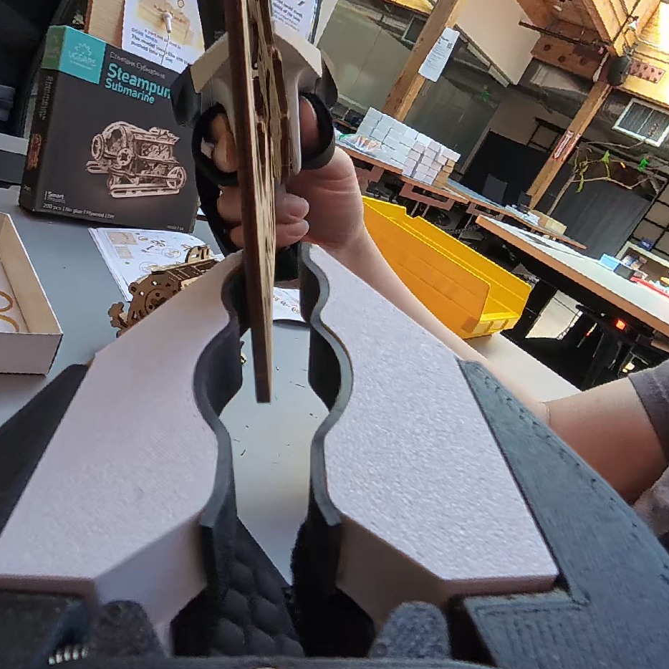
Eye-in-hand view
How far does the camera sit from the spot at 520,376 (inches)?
34.8
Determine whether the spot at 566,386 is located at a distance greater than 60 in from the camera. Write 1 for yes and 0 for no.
0
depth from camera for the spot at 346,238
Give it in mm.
357
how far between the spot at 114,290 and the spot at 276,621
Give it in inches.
12.8
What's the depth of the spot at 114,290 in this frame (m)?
0.492
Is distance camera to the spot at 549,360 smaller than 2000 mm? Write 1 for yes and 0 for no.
0
